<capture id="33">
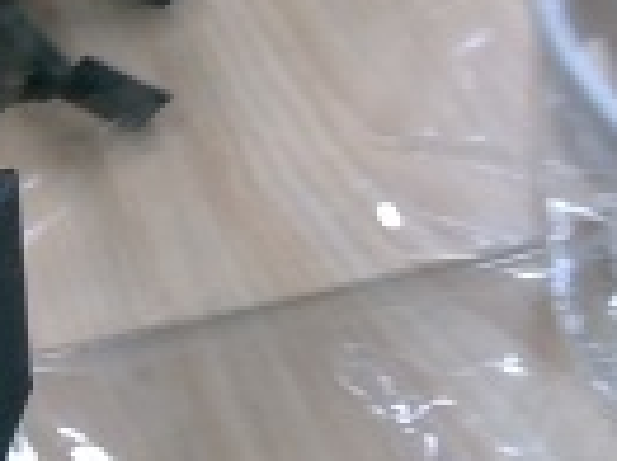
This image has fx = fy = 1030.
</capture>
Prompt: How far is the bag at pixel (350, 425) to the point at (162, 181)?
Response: 12.2 centimetres

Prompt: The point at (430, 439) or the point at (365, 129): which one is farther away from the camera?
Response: The point at (365, 129)

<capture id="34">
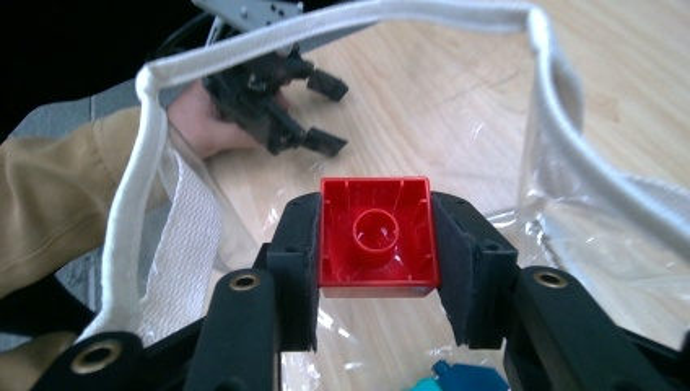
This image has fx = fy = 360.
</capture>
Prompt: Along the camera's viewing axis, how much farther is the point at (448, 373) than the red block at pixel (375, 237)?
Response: 10.2 centimetres

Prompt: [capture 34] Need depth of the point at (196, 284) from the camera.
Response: 15.2 centimetres

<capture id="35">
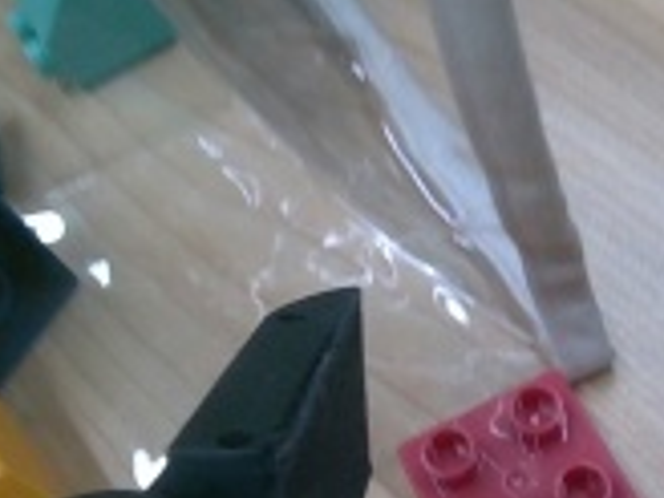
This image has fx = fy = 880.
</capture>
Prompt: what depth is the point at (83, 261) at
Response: 20.7 centimetres

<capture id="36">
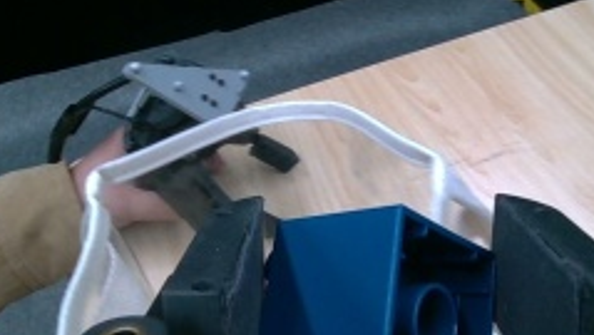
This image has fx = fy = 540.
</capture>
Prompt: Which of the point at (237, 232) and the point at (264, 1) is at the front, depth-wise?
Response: The point at (237, 232)

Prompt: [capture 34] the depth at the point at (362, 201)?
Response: 11.8 centimetres

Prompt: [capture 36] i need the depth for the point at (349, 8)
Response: 155.2 centimetres

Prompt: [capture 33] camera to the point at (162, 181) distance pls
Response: 40.0 centimetres

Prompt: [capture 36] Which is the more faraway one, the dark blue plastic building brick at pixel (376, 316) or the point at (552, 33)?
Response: The point at (552, 33)

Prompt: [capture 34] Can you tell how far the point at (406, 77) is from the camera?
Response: 38.5 centimetres

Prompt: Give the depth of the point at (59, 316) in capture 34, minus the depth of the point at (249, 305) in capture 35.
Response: 20.0 centimetres

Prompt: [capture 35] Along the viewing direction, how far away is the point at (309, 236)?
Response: 19.4 centimetres

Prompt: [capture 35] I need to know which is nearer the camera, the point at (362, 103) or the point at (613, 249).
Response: The point at (613, 249)

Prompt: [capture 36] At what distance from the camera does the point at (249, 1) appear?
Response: 140.6 centimetres

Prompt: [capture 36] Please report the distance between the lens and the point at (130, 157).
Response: 24.6 centimetres

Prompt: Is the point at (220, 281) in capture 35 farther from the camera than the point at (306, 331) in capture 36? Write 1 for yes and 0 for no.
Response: 1

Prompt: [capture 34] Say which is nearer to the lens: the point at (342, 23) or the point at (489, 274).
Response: The point at (489, 274)

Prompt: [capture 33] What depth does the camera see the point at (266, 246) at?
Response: 38.4 centimetres

